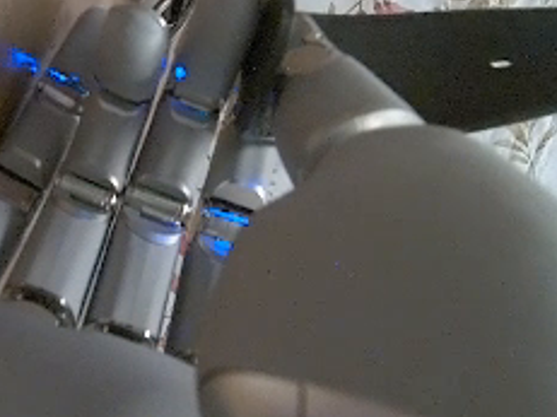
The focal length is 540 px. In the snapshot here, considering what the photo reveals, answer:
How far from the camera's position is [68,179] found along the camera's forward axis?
115 mm

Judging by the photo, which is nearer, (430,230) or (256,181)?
(430,230)

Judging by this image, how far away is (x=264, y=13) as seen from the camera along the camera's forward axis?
5.06 inches

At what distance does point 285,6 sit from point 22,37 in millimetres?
66

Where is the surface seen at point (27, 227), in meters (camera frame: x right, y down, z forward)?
(-0.055, 0.004, 0.109)

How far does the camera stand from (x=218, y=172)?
0.127m

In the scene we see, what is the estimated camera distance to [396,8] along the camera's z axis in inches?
23.26

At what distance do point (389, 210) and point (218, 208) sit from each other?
6.6 cm

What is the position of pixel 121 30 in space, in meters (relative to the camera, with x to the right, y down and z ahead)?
(-0.038, -0.039, 0.122)

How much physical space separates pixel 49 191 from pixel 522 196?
9.1 centimetres

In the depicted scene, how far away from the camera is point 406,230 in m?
0.062

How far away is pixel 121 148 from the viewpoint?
120 millimetres

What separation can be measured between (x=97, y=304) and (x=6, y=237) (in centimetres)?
2.4

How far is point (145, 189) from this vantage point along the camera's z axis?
12.0cm

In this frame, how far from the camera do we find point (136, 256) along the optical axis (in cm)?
11.4

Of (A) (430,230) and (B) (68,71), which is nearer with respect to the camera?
(A) (430,230)

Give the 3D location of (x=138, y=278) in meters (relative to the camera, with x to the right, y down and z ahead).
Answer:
(-0.031, 0.014, 0.112)

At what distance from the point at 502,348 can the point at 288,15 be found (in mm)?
90

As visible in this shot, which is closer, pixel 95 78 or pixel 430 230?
pixel 430 230

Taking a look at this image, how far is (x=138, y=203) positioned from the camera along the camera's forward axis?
0.390ft
